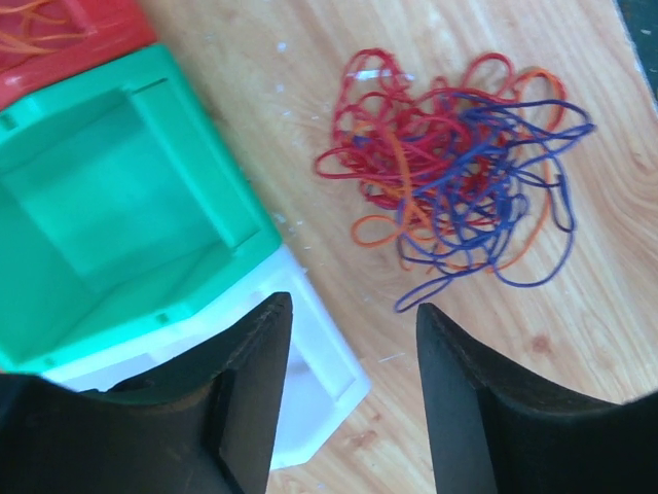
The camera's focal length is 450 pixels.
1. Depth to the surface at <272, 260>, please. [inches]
Approximately 10.1 inches
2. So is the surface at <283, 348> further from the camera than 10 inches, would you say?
No
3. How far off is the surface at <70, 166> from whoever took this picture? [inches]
Approximately 11.6 inches
